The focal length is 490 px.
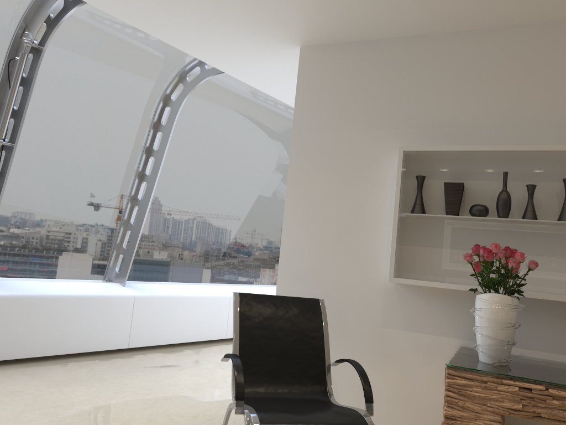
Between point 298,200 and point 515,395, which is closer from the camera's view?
point 515,395

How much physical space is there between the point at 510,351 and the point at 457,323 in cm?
59

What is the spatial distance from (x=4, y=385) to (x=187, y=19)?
124 inches

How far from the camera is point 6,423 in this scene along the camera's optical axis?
10.1 feet

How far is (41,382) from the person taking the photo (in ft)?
13.2

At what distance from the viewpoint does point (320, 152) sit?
3758 mm

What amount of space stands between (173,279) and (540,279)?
4.72 metres

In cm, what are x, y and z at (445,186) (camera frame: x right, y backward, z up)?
(105, -318, 17)

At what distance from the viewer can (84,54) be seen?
4.70 meters

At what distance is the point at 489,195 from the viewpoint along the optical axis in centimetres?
306

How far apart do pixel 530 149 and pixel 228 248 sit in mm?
4811

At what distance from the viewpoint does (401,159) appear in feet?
10.9

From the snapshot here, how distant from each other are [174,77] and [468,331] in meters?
3.98

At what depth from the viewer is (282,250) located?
3.79 meters

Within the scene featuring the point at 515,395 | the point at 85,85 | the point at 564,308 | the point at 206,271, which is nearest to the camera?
the point at 515,395

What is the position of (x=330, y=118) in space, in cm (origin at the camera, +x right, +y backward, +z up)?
(36, -376, 72)

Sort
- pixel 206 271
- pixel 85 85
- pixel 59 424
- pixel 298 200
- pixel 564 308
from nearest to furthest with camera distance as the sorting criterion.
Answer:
pixel 564 308 → pixel 59 424 → pixel 298 200 → pixel 85 85 → pixel 206 271

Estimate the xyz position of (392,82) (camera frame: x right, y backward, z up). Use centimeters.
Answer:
(80, -359, 95)

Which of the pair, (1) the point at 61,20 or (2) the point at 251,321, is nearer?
(2) the point at 251,321

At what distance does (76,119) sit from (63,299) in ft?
5.85

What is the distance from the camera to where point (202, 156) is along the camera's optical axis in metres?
6.24

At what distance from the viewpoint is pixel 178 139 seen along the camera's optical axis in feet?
19.4

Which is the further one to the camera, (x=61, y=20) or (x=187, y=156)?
(x=187, y=156)
